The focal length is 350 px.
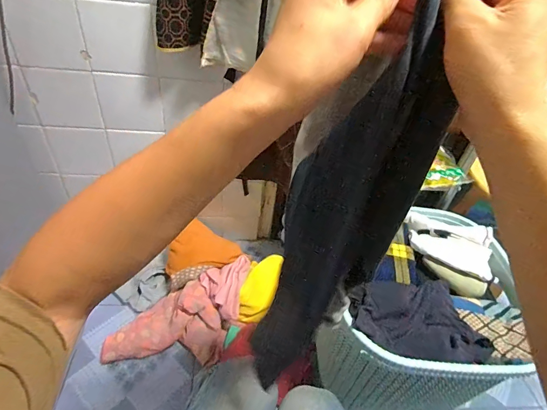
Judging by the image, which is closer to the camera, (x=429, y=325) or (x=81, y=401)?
(x=429, y=325)

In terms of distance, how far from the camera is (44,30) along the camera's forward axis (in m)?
0.720

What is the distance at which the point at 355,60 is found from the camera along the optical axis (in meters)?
0.197

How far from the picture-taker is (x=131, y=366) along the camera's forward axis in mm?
867

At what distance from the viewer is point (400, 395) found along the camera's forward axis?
702 millimetres

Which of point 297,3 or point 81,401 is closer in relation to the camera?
point 297,3

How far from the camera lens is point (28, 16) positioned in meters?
0.698

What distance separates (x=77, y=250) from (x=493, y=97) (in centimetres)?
27.1

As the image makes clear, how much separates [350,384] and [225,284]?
387 mm

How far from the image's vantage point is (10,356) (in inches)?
8.28

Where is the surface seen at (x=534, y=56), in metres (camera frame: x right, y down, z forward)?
(0.139, -0.079, 0.185)

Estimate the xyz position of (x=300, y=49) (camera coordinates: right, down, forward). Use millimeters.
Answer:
(14, -84, 187)

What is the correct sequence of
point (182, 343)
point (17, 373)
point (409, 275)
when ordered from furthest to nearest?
point (182, 343), point (409, 275), point (17, 373)

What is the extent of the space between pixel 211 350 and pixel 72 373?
33.7 cm

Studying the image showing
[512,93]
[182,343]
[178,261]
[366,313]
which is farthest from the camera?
[178,261]

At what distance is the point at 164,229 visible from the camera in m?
0.246

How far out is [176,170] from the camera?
22.3 cm

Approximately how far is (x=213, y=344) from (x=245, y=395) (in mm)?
356

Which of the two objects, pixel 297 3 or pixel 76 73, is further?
pixel 76 73

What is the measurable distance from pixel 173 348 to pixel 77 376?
227mm

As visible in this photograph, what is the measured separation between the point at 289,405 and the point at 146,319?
0.525 m

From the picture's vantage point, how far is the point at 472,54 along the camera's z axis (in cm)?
19.5

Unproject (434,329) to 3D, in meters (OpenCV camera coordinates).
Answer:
(0.312, 0.242, 0.676)
